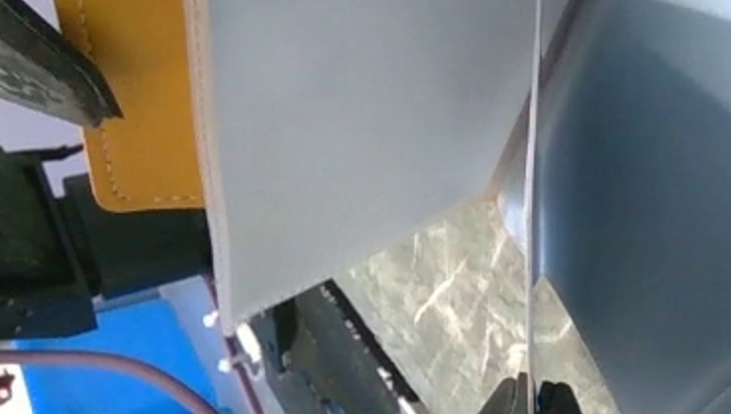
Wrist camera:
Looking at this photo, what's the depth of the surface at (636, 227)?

The camera is 139mm from the surface at (636, 227).

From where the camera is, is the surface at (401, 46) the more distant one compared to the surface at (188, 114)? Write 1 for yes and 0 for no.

0

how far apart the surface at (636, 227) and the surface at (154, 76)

About 79mm apart.

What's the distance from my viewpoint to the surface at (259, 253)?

The depth is 154mm.

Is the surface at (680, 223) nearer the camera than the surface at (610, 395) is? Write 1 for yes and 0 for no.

1

